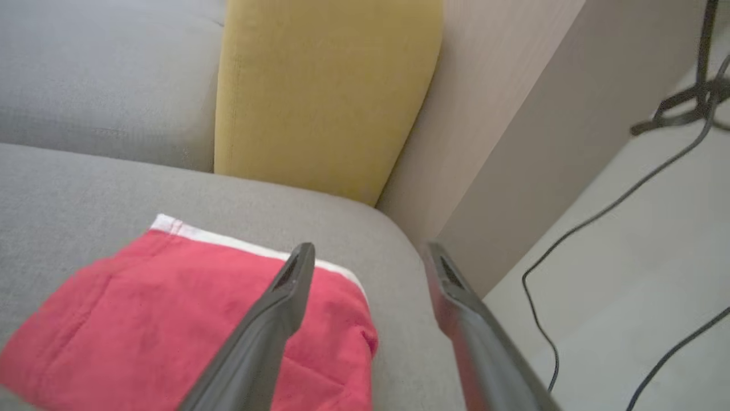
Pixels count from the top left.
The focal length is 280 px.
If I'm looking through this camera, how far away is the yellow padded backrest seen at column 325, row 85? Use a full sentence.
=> Relative to the camera, the yellow padded backrest seen at column 325, row 85 sits at a depth of 15.6 in.
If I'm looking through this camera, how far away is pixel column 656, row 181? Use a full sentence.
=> Relative to the camera, pixel column 656, row 181 sits at a depth of 16.2 in.
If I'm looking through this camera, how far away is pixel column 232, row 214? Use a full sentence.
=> Relative to the camera, pixel column 232, row 214 sits at a depth of 12.0 in.
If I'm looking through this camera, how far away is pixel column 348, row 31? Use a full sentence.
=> Relative to the camera, pixel column 348, row 31 sits at a depth of 14.3 in.
